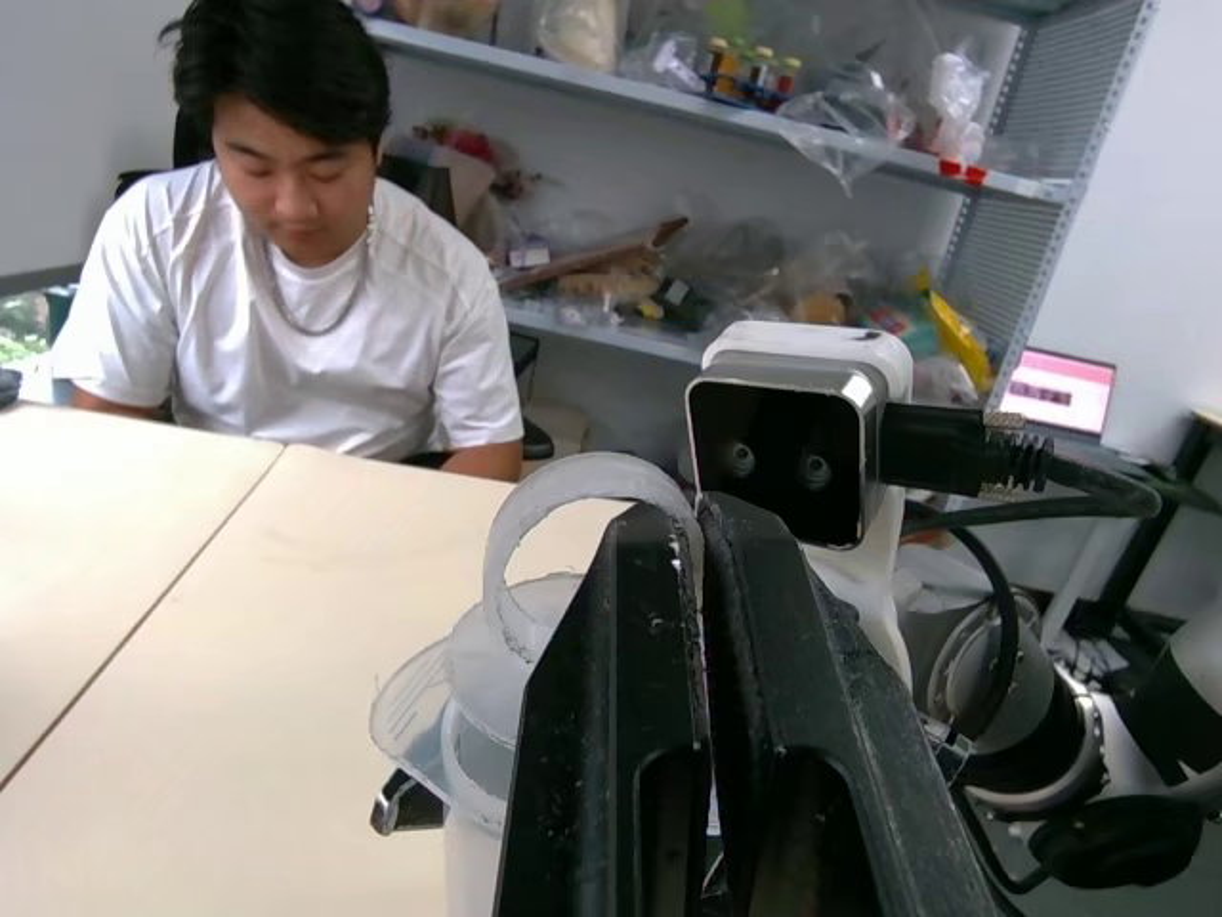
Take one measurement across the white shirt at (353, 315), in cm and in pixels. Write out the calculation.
Physical size ≈ 50.2 cm
Endpoints: (85, 270), (507, 341)
Apparent size = √((507 − 85)² + (341 − 270)²) = 428 px
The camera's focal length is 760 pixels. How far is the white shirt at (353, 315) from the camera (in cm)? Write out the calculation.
Distance = focal length × physical size / apparent size = 760 × 50.2 / 428 = 89.1 cm
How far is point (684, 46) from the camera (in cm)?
140.1
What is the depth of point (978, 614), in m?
0.247
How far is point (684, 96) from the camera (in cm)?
138.8
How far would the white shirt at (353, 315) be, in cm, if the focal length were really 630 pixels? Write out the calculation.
Distance = focal length × physical size / apparent size = 630 × 50.2 / 428 = 73.9 cm
